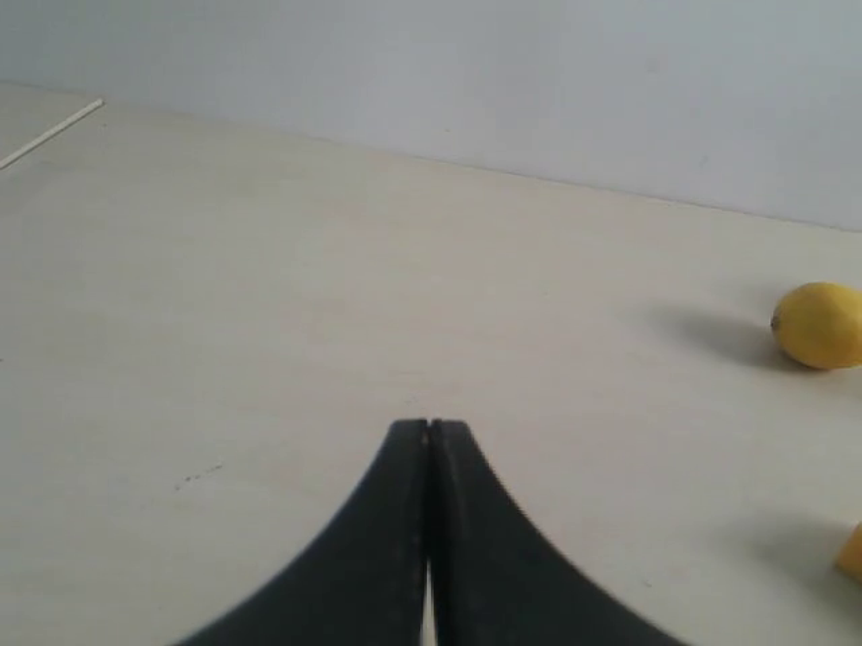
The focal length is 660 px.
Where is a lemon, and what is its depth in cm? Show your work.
Pixel: (819, 323)
Endpoints: (816, 283), (816, 369)
Span in pixels = 369 - 283 = 86 px
Real span ≈ 5.8 cm
Depth = focal length · real span / span in pixels = 660 · 5.8 / 86 = 44.5 cm
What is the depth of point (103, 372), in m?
0.369
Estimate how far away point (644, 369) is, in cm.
43.8
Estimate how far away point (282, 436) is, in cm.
34.9
